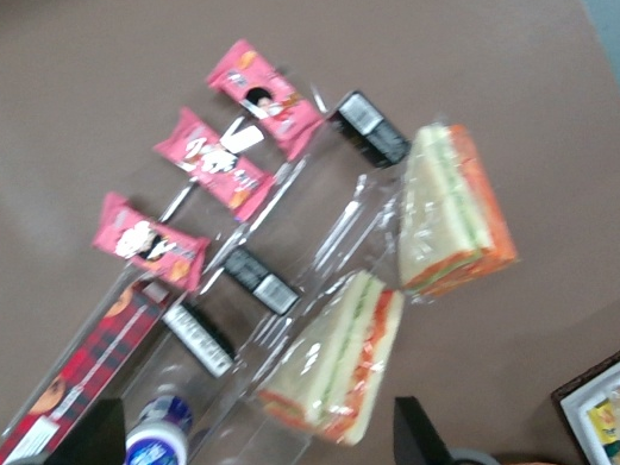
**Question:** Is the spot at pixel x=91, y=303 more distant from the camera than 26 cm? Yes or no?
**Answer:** Yes.

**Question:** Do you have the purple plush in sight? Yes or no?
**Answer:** No.

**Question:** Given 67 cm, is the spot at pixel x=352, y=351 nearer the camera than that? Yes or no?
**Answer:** Yes.

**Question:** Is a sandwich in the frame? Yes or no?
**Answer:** Yes.

